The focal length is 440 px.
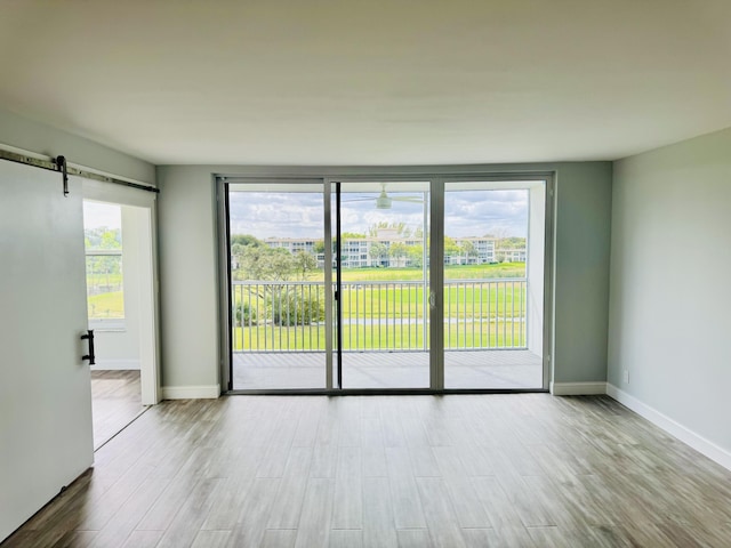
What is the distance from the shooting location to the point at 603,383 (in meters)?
4.62

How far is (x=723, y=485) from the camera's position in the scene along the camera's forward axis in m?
2.88

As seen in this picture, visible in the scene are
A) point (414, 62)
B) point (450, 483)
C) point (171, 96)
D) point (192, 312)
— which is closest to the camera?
point (414, 62)

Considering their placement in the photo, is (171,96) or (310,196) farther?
(310,196)

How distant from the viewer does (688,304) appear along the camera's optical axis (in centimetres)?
350

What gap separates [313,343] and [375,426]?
5.20 ft

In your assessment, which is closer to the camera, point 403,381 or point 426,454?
point 426,454

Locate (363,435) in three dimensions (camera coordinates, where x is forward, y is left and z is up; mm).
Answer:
(3676, 14, -1337)

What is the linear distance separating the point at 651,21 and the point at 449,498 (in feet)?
8.57

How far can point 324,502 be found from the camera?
2.72m

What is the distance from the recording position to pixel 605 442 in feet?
11.6

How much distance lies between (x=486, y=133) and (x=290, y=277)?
261 cm

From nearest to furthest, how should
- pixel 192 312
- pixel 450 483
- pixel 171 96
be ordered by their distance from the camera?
pixel 171 96 < pixel 450 483 < pixel 192 312

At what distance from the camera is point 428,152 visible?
150 inches

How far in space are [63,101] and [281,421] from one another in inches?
114

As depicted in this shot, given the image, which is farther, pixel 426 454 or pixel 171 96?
pixel 426 454

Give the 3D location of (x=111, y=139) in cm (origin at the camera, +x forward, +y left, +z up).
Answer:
(329, 188, 99)

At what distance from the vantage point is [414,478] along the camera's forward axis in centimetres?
298

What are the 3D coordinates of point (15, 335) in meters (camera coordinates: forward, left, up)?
(2.48, 1.95, -0.34)

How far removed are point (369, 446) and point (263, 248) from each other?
2394 millimetres

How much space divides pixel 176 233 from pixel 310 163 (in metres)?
1.53

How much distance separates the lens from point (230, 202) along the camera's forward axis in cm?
470

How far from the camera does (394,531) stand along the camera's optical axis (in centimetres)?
243
